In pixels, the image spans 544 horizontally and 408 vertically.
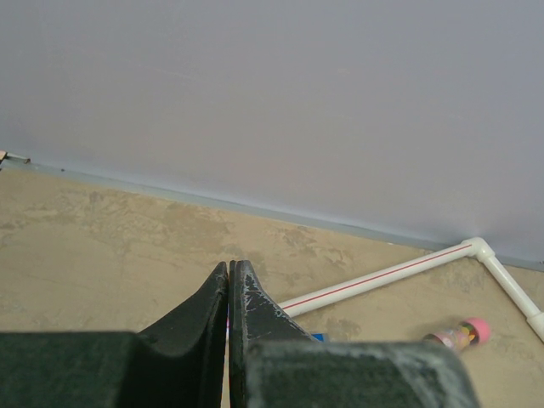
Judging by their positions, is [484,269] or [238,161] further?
[484,269]

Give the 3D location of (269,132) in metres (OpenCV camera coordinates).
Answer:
(-0.004, -0.105, 0.537)

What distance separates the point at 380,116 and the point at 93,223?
1.477ft

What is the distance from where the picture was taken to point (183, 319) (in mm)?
84

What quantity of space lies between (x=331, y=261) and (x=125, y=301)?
34.2 centimetres

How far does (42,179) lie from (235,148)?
1.029 ft

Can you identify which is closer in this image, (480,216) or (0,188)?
(0,188)

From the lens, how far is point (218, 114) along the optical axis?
1.685ft

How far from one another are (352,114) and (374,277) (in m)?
0.275

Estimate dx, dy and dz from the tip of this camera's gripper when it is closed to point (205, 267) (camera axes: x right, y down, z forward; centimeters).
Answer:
(-8.8, 7.1, 40.9)

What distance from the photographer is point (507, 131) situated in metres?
0.534

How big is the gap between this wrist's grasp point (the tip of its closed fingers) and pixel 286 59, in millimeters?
365

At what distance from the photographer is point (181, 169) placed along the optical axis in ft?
1.963

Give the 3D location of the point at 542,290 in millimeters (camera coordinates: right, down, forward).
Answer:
(548, 175, 756)

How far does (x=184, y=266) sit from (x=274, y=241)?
161mm

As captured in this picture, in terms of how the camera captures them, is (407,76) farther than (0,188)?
No

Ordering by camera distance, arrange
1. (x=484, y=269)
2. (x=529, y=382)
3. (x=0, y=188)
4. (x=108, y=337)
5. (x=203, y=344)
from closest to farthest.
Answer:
1. (x=108, y=337)
2. (x=203, y=344)
3. (x=0, y=188)
4. (x=529, y=382)
5. (x=484, y=269)

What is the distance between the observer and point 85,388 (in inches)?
1.14

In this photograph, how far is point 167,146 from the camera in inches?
22.08

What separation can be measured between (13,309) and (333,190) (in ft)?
1.635

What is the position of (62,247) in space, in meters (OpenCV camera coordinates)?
(-0.299, 0.062, 0.505)

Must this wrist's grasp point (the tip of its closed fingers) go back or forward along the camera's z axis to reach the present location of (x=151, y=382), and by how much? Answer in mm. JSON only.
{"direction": "back", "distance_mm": 111}

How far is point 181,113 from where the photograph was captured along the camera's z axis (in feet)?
1.681

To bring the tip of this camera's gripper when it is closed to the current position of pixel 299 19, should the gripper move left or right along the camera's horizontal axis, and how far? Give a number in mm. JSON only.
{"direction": "right", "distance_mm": 45}

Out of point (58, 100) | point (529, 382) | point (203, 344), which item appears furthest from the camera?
point (529, 382)

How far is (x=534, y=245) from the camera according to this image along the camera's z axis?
764 millimetres

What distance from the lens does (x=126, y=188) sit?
601 millimetres
